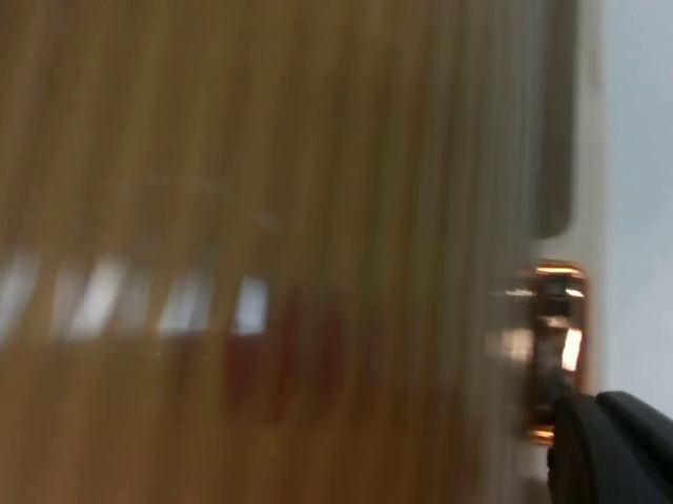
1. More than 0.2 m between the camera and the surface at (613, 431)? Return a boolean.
false
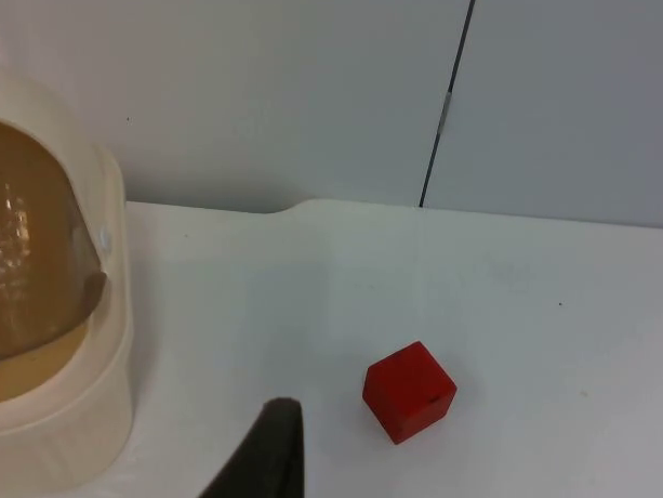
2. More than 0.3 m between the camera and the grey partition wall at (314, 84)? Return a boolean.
true
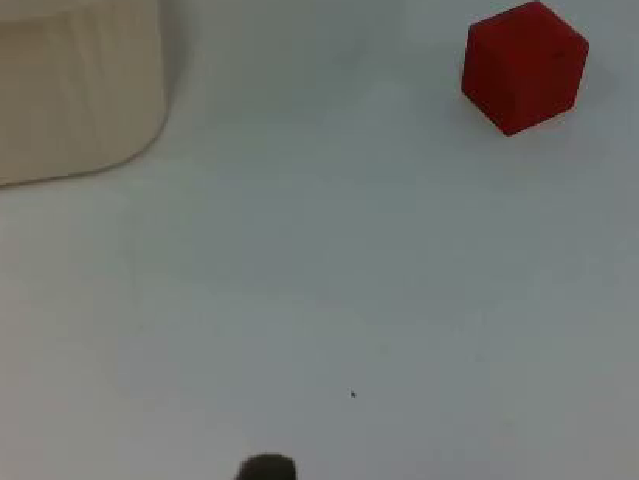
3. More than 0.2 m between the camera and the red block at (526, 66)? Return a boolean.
true
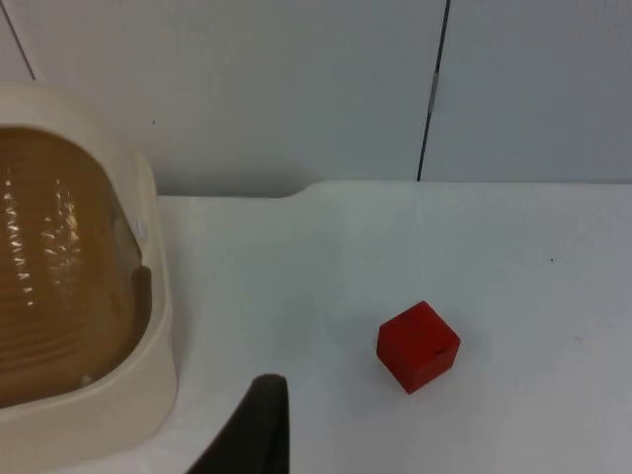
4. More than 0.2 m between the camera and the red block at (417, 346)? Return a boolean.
true
